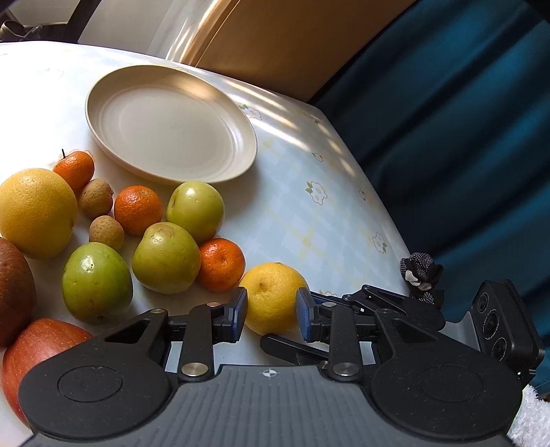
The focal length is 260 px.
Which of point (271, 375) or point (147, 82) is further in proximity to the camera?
point (147, 82)

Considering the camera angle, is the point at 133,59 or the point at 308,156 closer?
the point at 133,59

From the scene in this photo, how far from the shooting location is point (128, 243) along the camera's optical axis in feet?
0.55

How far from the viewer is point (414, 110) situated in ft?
1.58

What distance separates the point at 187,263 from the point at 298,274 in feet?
0.25

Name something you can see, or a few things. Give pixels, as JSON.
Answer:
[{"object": "red apple", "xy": [37, 350]}]

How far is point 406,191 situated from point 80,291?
0.62m

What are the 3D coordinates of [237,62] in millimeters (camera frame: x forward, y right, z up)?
(417, -66, 333)

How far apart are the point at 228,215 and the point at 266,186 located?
76mm

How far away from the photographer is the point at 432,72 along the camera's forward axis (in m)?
0.42

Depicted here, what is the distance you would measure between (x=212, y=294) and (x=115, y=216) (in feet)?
0.31

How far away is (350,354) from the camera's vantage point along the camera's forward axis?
0.220ft

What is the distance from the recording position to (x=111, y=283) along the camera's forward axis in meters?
0.11

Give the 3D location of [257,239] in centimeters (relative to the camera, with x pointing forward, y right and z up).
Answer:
(24.8, -1.3, -0.6)

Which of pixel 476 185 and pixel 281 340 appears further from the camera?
pixel 476 185

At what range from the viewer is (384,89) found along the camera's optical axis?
508mm

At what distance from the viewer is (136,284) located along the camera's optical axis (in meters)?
0.16

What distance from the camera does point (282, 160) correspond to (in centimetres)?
34.8
